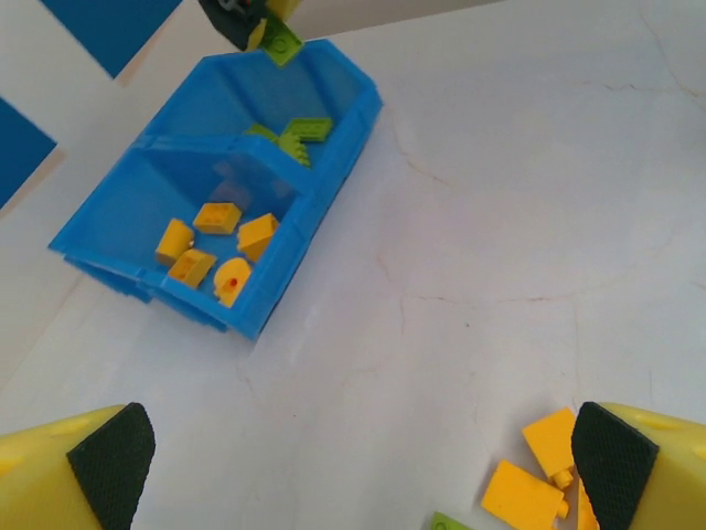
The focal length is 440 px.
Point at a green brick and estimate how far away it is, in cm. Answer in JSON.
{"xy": [280, 43], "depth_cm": 39.3}
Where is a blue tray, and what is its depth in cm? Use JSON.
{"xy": [192, 159], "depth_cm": 45.4}
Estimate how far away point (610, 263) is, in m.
0.323
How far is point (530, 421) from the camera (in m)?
0.287
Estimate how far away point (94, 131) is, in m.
0.592
